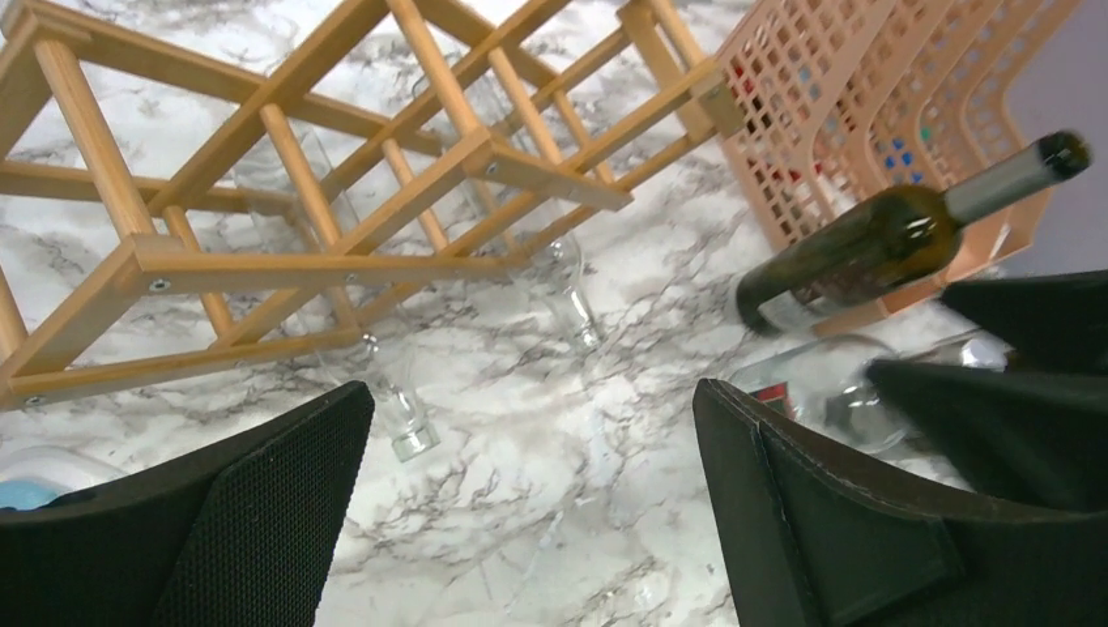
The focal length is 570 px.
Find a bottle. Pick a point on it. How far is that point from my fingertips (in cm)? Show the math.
Where the fingertips would meet: pixel (531, 392), depth ≈ 14.9 cm
Bottle: pixel (890, 242), depth ≈ 40.5 cm
Ahead = object depth - fingertip depth = 40.5 - 14.9 = 25.6 cm
Right of the fingertips ≈ 24.6 cm
Down from the fingertips ≈ -7.5 cm
Distance = sqrt(ahead^2 + right^2 + down^2) = sqrt(25.6^2 + 24.6^2 + (-7.5)^2) = 36.3 cm
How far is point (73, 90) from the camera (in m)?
0.229
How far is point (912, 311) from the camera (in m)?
0.645
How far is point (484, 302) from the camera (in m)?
0.500
